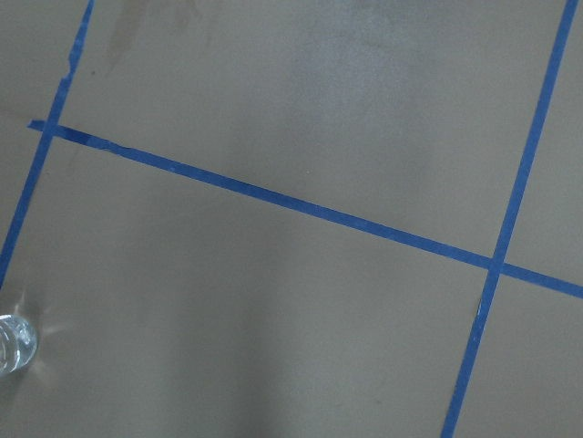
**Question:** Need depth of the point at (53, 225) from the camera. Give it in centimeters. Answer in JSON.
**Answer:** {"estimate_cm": 35.9}

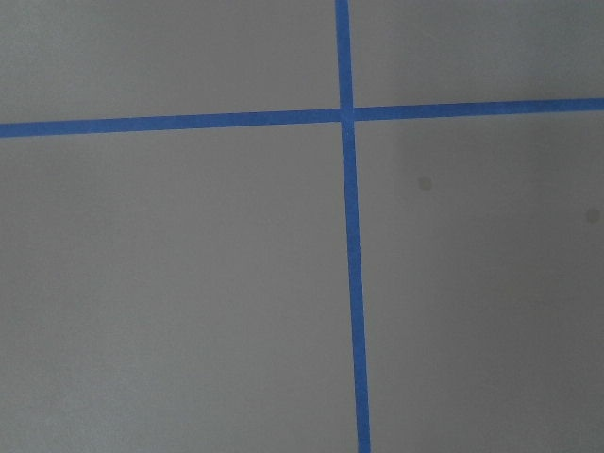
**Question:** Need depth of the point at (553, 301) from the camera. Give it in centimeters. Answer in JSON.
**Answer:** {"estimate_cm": 34.8}

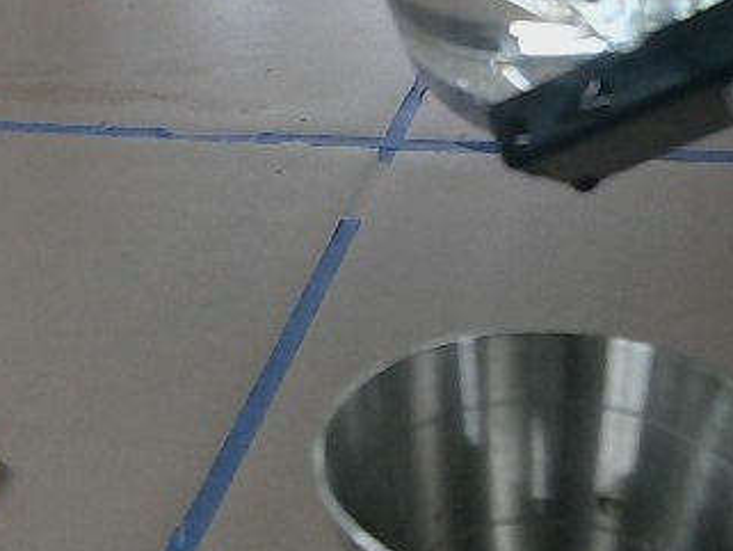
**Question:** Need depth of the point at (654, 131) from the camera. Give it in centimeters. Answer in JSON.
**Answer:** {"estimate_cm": 12.4}

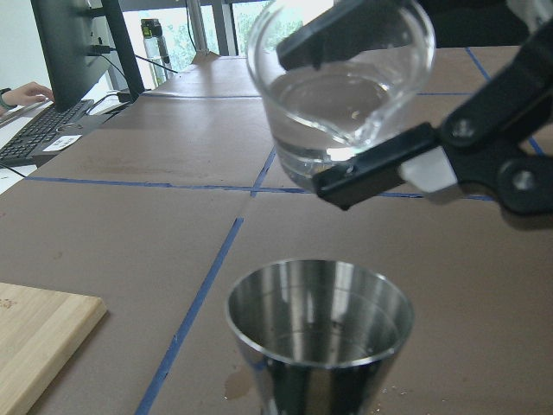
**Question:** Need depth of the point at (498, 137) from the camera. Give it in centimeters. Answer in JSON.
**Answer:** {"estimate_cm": 10.8}

